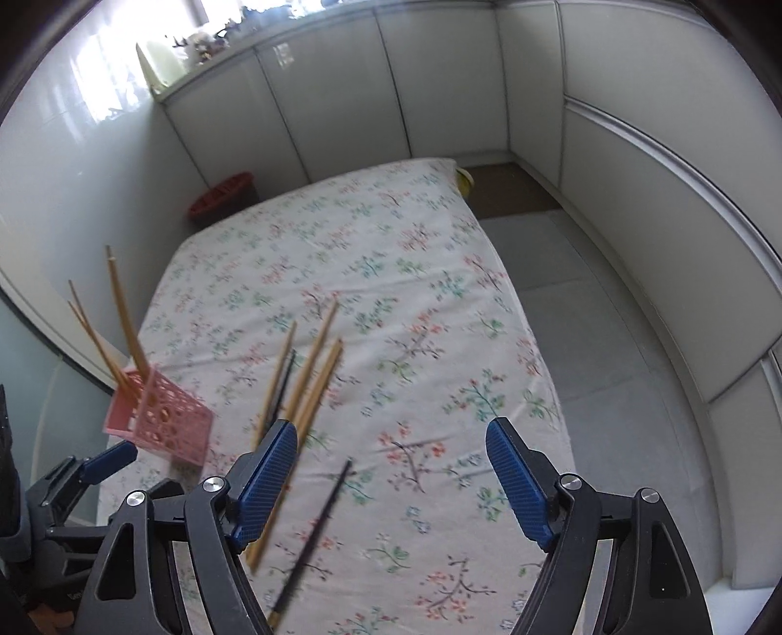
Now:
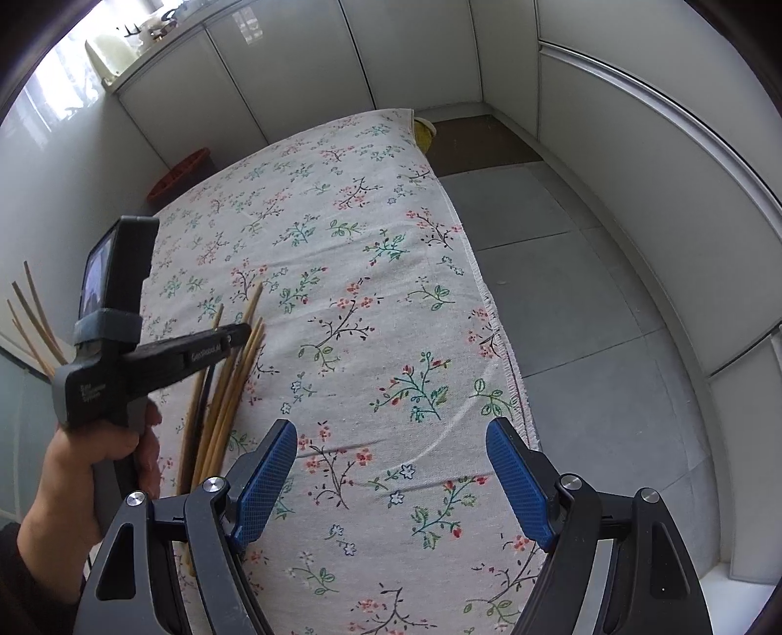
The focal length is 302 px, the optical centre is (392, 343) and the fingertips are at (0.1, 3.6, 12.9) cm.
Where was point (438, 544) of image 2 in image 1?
[499, 517]
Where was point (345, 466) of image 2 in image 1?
[422, 457]
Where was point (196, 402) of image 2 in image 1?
[269, 405]
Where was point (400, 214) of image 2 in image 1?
[458, 259]
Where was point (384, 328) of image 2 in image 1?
[452, 350]
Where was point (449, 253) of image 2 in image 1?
[500, 294]
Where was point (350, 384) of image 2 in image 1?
[425, 392]
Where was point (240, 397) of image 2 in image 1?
[319, 401]
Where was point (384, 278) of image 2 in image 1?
[449, 310]
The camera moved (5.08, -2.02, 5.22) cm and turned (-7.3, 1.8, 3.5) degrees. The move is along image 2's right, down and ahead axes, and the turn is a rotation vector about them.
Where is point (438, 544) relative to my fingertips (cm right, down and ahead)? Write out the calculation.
In image 1: (499, 517)
Lens distortion: noticeable, but triangulation still works here
Corrected for the turn = (499, 517) rotated by (7.3, -1.8, -3.5) degrees = (491, 462)
Shift in y = 462 - 544 = -82 px
Pixels from centre = 462 - 343 = 119 px
Depth = (focal length · move down - pixels from centre · move ahead) / shift = (302 · (-2.02) - 119 · 5.22) / (-82) = (-610.04 - 621.18) / (-82) = -1231.22 / (-82) = 15.0 cm
Right of the camera ≈ 2.7 cm
Down from the camera ≈ 12.1 cm
Offset = (right, down, depth) - fingertips = (2.7, 12.1, 15.0) - (0.1, 3.6, 12.9) = (2.6, 8.5, 2.1) cm
Between the fingers? no
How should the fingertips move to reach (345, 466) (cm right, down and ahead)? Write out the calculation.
In image 1: (422, 457)
Lens distortion: too large to triangulate
Depth ≈ 17.9 cm
Right of the camera ≈ -3.0 cm
Down from the camera ≈ 7.9 cm
Offset = (right, down, depth) - fingertips = (-3.0, 7.9, 17.9) - (0.1, 3.6, 12.9) = (-3.1, 4.3, 5.0) cm
Between the fingers? no
